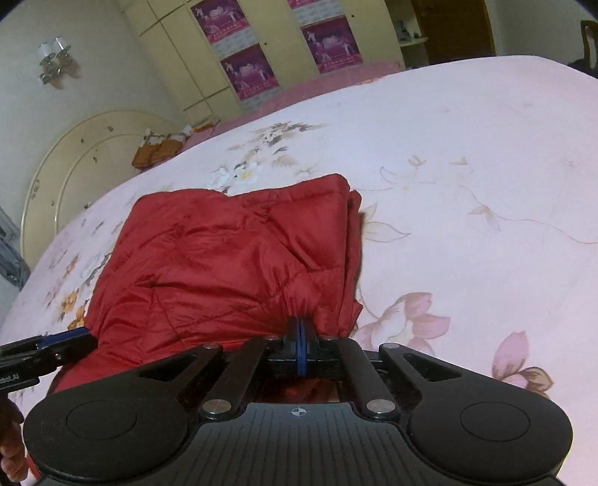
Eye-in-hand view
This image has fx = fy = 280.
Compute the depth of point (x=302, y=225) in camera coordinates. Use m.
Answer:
About 0.16 m.
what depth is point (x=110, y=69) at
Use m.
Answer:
About 1.43 m.
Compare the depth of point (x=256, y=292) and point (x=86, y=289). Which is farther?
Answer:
Point (x=86, y=289).
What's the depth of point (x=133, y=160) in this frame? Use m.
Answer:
About 1.70 m.
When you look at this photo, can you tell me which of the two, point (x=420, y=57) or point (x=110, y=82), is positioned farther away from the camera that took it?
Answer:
Point (x=420, y=57).
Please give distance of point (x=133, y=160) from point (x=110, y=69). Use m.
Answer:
About 0.87 m.
